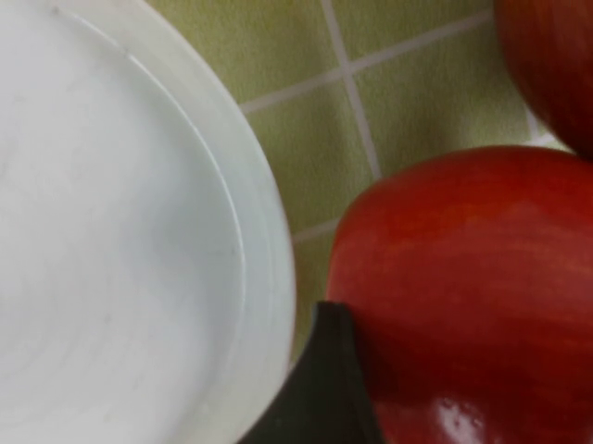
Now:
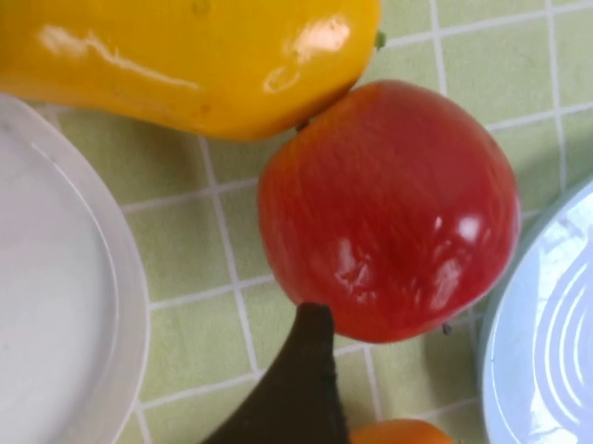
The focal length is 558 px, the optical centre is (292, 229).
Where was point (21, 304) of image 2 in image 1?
[116, 260]
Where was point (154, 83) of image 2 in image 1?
out of view
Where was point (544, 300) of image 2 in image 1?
out of view
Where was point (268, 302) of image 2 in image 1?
hidden
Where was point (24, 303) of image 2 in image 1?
[120, 258]
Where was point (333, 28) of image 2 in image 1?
out of view
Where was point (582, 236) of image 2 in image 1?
out of view
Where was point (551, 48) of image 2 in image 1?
out of view
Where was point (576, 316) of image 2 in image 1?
out of view
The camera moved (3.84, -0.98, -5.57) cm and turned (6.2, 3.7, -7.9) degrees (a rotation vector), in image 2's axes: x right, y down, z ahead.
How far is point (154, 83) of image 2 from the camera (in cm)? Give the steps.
Same point in image 1: out of view, so can't triangulate
Depth ≈ 15.3 cm
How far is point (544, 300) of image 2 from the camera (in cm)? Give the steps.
Same point in image 1: out of view, so can't triangulate
Depth ≈ 24.2 cm
